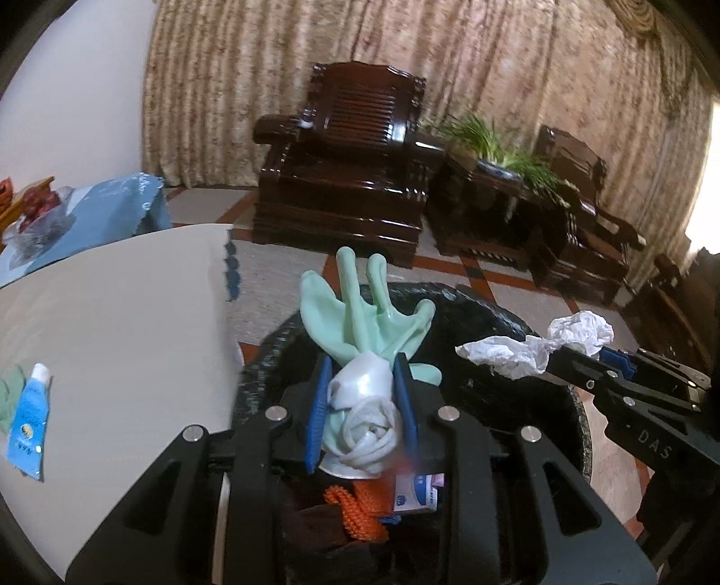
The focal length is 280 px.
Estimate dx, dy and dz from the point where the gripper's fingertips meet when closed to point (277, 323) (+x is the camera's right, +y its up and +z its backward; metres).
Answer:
(-0.296, -0.064, -0.808)

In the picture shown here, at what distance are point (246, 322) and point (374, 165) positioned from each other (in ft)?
3.73

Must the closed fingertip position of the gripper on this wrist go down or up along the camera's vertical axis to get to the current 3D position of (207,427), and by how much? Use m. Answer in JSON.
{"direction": "down", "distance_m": 0.072}

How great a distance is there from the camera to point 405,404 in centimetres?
8.3

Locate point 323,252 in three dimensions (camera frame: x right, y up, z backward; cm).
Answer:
(-18.7, 21.0, -132.3)

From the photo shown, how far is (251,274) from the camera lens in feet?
3.68

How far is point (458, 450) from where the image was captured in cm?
5.9

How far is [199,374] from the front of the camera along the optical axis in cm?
21.6

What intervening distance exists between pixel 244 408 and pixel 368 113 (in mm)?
1714

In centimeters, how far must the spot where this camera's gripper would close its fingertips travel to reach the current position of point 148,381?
21.6

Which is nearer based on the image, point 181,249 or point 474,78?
point 181,249

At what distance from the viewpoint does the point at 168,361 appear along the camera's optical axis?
21.6 centimetres

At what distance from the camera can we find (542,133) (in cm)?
143.5

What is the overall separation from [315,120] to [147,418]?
1.70 meters

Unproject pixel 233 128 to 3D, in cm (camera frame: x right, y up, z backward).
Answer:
(-95.9, 124.2, -162.8)

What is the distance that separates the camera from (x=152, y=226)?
2.530 feet

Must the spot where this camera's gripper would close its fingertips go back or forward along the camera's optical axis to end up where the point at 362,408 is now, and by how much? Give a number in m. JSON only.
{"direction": "back", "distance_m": 0.039}

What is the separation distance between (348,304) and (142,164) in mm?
2742

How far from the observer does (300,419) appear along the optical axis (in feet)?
0.25

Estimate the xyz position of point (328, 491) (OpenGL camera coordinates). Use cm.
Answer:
(-4.7, -26.9, -30.9)

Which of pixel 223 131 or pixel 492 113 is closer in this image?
pixel 492 113

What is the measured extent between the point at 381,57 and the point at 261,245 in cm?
142.8

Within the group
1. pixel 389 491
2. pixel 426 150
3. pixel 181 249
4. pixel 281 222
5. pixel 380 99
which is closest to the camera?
pixel 389 491

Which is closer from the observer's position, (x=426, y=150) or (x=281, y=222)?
(x=426, y=150)

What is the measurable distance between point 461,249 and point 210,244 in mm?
1383

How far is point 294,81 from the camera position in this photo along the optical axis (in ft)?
4.65

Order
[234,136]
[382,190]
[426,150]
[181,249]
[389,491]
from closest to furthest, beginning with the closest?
[389,491]
[181,249]
[426,150]
[382,190]
[234,136]
